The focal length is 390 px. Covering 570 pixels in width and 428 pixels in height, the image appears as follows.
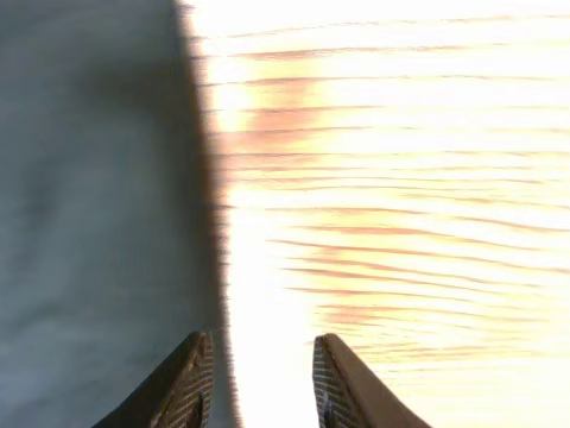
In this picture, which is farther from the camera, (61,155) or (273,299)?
(273,299)

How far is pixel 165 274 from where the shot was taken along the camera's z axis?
0.525 ft

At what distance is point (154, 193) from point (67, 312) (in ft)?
0.235

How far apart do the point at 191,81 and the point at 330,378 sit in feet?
0.346

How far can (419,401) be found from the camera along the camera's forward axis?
197 millimetres

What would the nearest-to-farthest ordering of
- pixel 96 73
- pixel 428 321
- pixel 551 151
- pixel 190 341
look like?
pixel 190 341
pixel 96 73
pixel 551 151
pixel 428 321

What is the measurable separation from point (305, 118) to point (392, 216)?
2.10 inches

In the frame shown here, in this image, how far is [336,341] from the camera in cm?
8.6

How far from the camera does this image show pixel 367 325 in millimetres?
177

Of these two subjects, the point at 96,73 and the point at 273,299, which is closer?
the point at 96,73

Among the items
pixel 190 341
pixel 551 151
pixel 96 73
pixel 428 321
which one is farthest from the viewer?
pixel 428 321

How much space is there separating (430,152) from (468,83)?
2.7 centimetres

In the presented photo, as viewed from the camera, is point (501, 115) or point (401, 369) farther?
point (401, 369)

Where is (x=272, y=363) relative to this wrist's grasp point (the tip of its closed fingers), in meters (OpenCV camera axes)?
(0.000, 0.036, 0.088)

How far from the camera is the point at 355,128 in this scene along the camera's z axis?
14.4cm

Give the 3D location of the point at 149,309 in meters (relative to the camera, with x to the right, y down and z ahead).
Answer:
(-0.060, 0.042, 0.166)

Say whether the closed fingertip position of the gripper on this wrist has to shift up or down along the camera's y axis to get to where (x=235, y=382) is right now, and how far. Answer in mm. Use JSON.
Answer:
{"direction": "down", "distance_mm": 47}

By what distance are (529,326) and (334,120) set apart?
13.3 cm

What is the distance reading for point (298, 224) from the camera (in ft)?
0.514

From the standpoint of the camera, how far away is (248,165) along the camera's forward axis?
5.76 inches

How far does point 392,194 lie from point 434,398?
0.373 feet

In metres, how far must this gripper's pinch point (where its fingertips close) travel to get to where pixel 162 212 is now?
0.078

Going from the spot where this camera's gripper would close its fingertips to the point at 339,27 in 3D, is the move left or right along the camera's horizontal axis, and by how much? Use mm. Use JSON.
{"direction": "right", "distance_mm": 24}

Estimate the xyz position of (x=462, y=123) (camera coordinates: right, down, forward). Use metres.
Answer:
(0.065, -0.034, 0.145)

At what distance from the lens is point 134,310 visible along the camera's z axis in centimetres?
16.6

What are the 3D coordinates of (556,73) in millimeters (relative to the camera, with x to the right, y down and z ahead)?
(96, -50, 141)

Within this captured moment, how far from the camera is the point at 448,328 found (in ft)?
0.592
